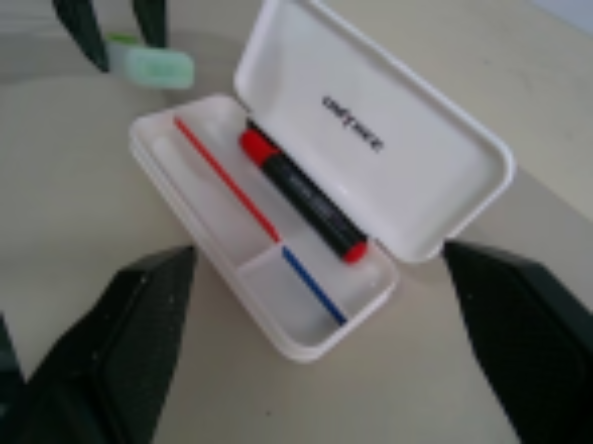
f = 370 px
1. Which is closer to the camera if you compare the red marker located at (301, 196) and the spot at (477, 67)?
The red marker located at (301, 196)
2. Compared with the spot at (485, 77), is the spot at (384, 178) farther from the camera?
No
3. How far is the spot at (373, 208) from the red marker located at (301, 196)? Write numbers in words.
Five centimetres
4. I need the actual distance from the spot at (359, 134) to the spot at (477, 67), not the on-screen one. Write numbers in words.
Thirty-four centimetres
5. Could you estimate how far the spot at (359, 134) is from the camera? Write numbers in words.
Twenty-six centimetres
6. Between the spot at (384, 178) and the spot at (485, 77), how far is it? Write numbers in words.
Thirty-three centimetres
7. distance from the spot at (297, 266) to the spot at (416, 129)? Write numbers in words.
Twelve centimetres
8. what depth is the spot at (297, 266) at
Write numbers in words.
Twenty-three centimetres
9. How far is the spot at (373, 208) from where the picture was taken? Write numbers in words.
Twenty-six centimetres
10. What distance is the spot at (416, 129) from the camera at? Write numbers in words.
Twenty-three centimetres
